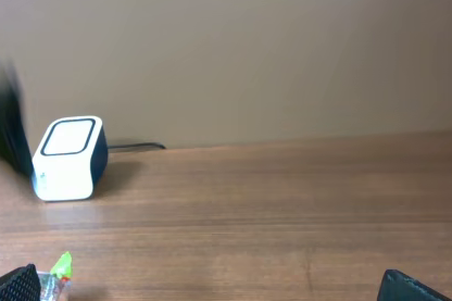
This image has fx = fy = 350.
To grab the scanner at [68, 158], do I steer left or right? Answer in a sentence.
In this image, the scanner at [68, 158] sits on the gripper's left.
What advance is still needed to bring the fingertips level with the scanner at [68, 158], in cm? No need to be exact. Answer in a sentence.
The fingertips would come level with the scanner at [68, 158] after a forward move of 38 cm.
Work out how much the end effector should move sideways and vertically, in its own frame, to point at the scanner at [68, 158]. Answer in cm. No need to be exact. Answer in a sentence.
The in-plane displacement from the gripper axis to the scanner at [68, 158] amounts to 20 cm left and 14 cm down.
